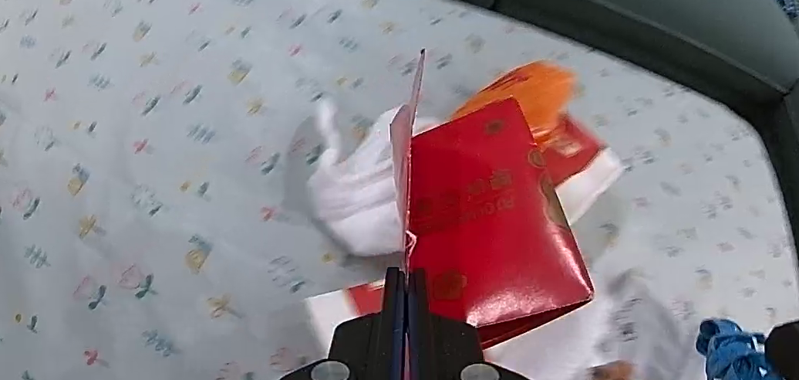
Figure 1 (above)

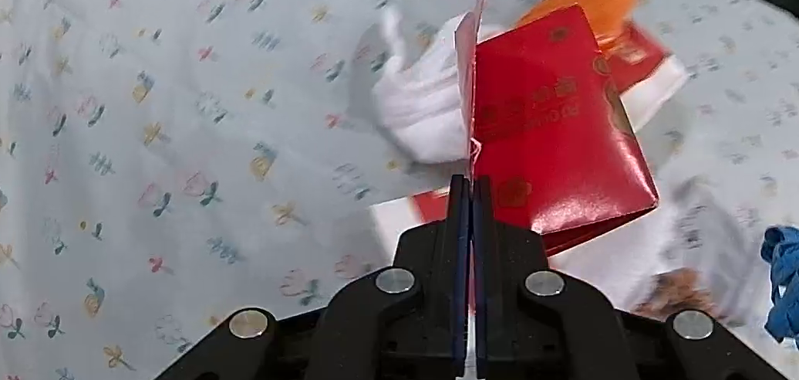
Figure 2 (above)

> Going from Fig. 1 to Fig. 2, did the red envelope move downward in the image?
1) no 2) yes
1
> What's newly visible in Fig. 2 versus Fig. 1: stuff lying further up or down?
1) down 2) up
1
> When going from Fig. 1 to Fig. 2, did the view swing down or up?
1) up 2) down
2
